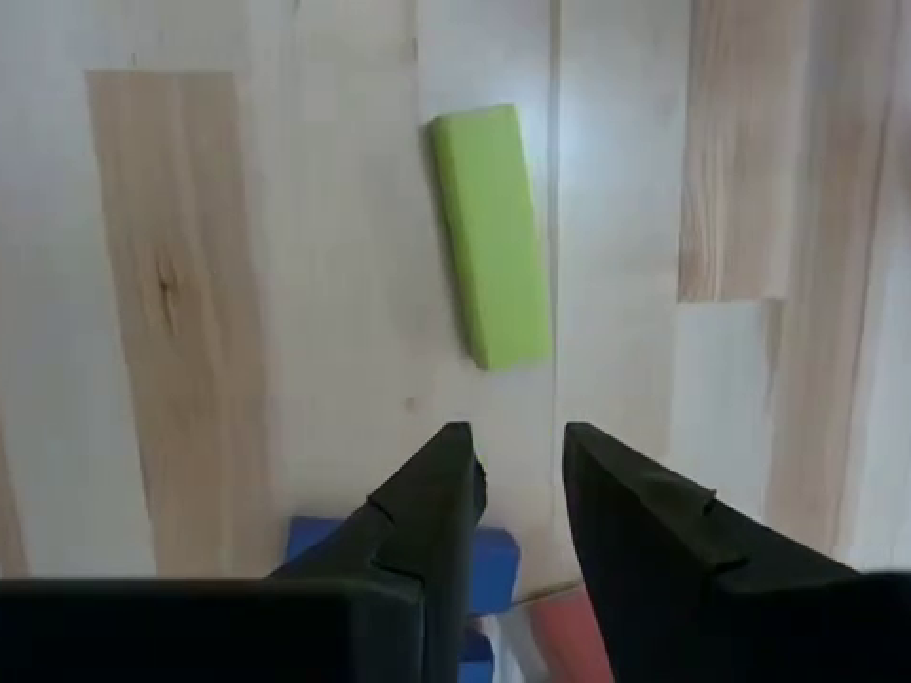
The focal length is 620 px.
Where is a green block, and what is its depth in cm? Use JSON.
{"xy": [477, 135], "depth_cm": 17.5}
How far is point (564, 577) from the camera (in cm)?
23.0
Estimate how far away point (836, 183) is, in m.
0.217
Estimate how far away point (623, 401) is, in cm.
21.8
